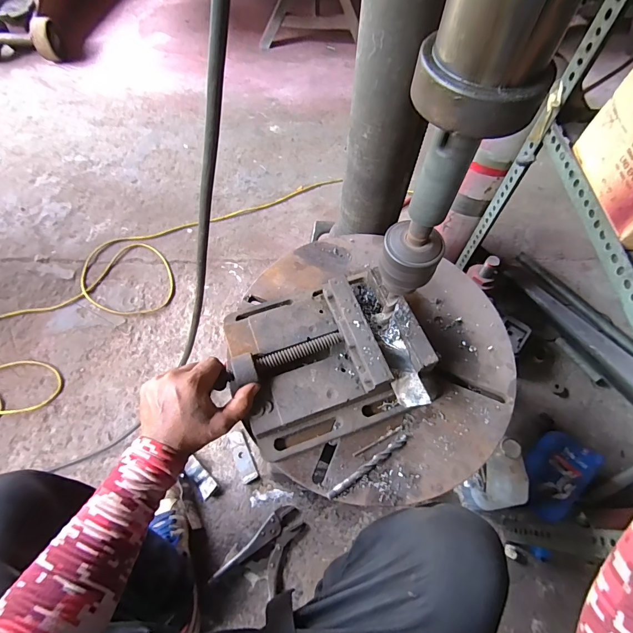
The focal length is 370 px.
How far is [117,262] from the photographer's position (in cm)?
106.7

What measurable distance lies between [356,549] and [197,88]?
1651mm

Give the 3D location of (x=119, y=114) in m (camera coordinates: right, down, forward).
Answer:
(-0.733, -0.750, 1.376)

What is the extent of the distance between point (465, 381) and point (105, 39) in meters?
2.07

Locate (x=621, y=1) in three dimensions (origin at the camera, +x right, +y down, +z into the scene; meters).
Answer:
(0.373, -0.385, 0.453)

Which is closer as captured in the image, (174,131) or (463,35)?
(463,35)

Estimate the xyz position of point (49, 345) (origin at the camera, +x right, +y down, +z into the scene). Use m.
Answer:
(-0.690, 0.075, 0.956)

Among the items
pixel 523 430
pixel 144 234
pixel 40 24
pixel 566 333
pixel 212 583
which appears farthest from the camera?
pixel 40 24

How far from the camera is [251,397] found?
42.5 centimetres

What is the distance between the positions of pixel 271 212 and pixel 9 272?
764mm

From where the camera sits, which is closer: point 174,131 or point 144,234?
point 144,234

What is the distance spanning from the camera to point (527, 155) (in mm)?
646

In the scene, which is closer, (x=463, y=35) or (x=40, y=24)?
(x=463, y=35)

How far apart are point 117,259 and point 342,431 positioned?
0.92m

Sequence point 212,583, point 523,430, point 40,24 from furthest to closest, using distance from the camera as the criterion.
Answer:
point 40,24 > point 523,430 > point 212,583

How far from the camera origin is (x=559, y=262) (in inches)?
44.84

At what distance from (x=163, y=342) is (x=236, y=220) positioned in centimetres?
43.7

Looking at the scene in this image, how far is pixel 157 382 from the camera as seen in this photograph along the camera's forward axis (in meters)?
0.41

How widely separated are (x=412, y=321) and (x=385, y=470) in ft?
0.60

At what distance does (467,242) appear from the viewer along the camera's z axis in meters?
0.91

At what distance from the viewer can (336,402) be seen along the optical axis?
0.44 metres

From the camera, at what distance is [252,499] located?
0.80 m

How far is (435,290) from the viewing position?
22.19 inches
